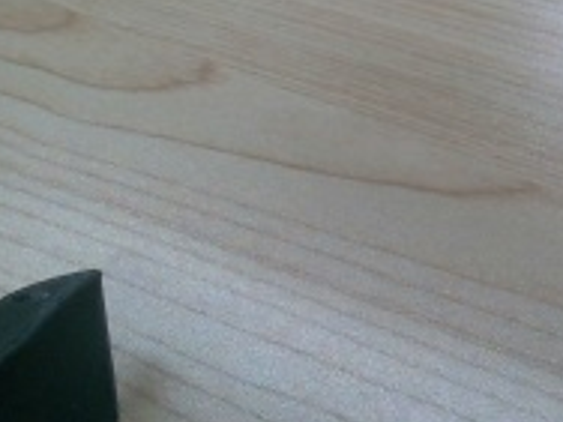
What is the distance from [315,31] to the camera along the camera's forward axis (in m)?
0.137

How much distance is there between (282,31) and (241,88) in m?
0.017

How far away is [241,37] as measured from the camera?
5.48 inches

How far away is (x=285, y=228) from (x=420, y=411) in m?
0.039

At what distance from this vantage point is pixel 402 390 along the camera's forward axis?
0.322 feet

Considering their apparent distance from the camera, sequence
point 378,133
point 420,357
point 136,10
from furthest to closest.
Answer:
point 136,10 → point 378,133 → point 420,357

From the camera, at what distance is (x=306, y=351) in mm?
103

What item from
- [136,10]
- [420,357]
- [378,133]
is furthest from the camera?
[136,10]

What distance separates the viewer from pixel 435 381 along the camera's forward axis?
98mm

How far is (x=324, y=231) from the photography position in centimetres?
11.4

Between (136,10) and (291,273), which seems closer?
(291,273)

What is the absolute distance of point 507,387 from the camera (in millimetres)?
96

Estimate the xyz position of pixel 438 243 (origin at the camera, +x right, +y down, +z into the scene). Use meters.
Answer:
(0.027, 0.006, 0.110)

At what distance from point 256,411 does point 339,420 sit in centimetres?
1.3

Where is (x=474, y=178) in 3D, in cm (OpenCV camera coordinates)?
(3.5, -0.6, 11.5)

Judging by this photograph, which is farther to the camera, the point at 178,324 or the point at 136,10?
the point at 136,10

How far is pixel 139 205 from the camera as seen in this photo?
0.398 feet

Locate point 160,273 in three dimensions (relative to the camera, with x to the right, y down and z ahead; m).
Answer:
(-0.020, 0.011, 0.114)

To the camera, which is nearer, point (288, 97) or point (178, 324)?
point (178, 324)

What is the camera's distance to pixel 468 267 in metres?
0.107

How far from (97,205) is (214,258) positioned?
0.081ft

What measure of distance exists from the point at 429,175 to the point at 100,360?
0.065m
